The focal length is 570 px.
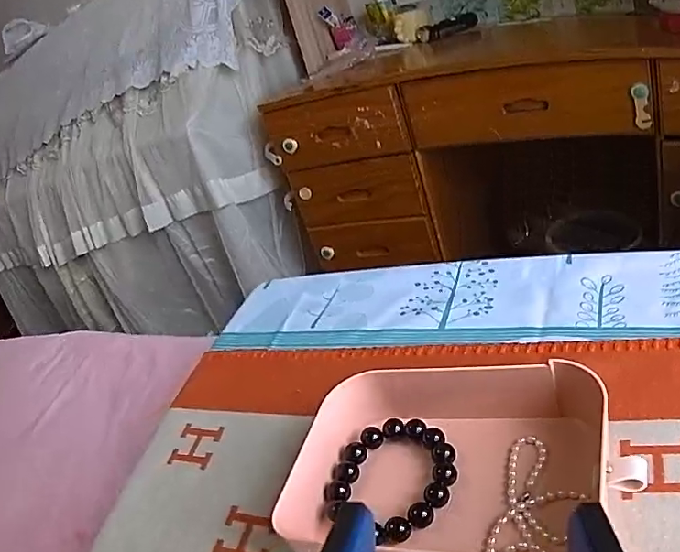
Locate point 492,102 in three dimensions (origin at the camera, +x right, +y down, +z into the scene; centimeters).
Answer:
(27.8, -34.5, 102.7)

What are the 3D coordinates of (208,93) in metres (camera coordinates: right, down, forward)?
(-0.333, -0.445, 1.296)

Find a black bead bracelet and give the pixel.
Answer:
(396, 478)

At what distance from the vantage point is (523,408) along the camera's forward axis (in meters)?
0.330

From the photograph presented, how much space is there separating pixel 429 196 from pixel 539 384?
938 millimetres

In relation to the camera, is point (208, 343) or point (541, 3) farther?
point (541, 3)

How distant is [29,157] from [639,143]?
71.73 inches

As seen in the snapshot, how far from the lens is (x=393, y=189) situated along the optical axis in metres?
1.239

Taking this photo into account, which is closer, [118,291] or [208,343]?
[208,343]

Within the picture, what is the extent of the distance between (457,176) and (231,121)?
56.7 cm

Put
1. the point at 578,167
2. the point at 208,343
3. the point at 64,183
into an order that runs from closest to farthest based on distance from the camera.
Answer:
the point at 208,343 < the point at 578,167 < the point at 64,183

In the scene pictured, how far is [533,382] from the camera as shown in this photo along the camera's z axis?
316 mm

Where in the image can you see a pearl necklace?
(533,501)

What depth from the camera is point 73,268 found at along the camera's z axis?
1672 millimetres

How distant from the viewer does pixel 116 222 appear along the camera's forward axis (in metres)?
1.503

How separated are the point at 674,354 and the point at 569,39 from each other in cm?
90.2

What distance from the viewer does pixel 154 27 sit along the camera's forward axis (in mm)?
1330

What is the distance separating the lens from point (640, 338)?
14.19 inches

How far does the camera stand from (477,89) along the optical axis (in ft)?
3.370
